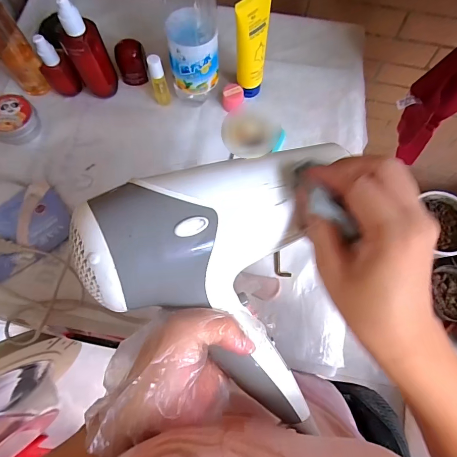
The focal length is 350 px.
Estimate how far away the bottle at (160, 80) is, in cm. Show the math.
Endpoints: (152, 54), (164, 105)
True size ≈ 7.8 cm
Size in the image = √((164 - 152)² + (105 - 54)²) = 52 px
Depth = focal length × true size / size in the image = 350 × 7.8 / 52 = 52.5 cm
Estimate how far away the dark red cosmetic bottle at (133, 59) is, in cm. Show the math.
Endpoints: (125, 38), (138, 85)
True size ≈ 7.6 cm
Size in the image = √((138 - 125)² + (85 - 38)²) = 49 px
Depth = focal length × true size / size in the image = 350 × 7.6 / 49 = 54.3 cm
